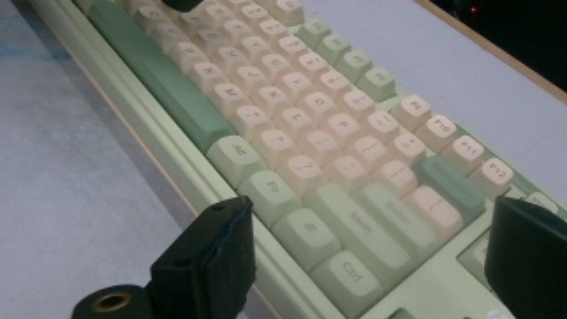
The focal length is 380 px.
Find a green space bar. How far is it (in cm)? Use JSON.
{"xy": [199, 118], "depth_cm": 16.6}
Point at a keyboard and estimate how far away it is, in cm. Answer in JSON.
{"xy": [270, 117], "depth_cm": 18.6}
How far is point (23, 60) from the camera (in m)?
0.198
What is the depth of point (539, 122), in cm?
34.0
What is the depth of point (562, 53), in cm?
147.0
